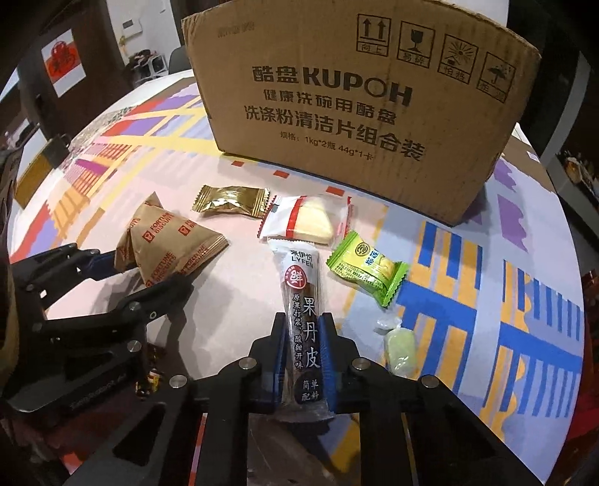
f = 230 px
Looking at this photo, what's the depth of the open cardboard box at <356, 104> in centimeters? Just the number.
11.1
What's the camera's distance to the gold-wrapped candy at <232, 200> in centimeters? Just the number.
16.8
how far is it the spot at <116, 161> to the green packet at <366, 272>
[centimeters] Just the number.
39.2
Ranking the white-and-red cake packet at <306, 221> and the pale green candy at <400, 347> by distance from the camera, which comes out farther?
white-and-red cake packet
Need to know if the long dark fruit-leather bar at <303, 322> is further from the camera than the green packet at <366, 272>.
No
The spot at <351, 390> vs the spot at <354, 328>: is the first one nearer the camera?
Yes
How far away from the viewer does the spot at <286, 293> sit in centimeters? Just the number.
11.6
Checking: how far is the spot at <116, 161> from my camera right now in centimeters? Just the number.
25.4
